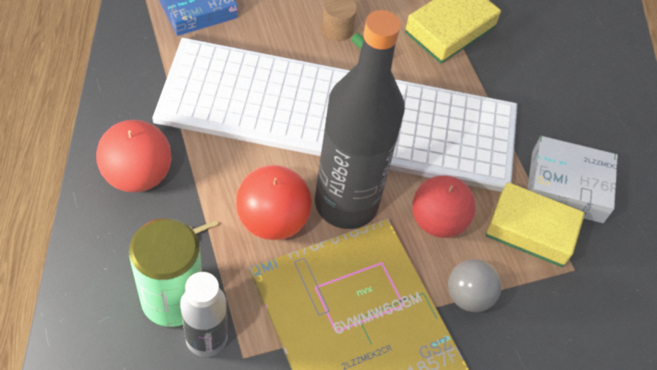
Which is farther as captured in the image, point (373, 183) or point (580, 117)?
point (580, 117)

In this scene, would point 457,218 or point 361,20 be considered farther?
point 361,20

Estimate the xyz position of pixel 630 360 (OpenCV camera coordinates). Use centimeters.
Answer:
(32.7, 18.9, 91.6)

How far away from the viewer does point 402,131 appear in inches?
40.49

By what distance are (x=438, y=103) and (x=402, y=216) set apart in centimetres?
16.6

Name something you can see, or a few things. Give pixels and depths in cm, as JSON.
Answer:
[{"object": "box", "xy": [575, 176], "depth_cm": 99.2}, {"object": "bottle", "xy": [361, 130], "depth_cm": 80.9}, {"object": "sponge", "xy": [535, 225], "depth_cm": 95.5}, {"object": "cylinder", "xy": [338, 19], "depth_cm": 108.2}]

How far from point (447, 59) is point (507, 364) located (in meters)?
0.416

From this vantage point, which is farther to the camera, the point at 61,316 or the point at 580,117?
the point at 580,117

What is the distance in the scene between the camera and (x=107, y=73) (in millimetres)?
1059

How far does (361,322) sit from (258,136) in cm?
26.0

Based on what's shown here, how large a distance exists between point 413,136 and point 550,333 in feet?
0.922

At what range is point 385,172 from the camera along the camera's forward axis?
89.3 cm

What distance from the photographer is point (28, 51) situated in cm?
206.5

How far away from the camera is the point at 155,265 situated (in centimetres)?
79.3

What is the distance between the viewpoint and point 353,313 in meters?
0.905

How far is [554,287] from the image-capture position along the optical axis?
95.5cm

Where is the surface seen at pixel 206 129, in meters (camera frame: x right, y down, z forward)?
(-0.146, -0.066, 1.013)

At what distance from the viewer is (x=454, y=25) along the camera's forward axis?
110.5 cm
